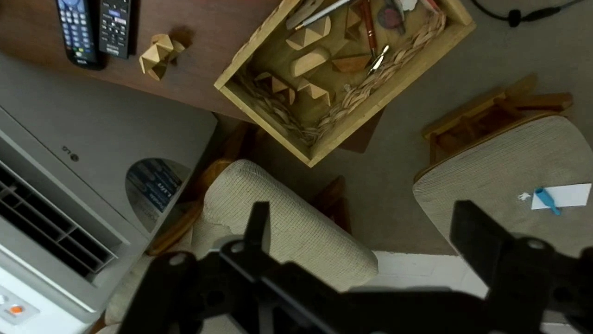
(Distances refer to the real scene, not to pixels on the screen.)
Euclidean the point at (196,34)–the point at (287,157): 806 mm
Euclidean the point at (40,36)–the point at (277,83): 394 mm
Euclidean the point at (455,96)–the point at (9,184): 1210 mm
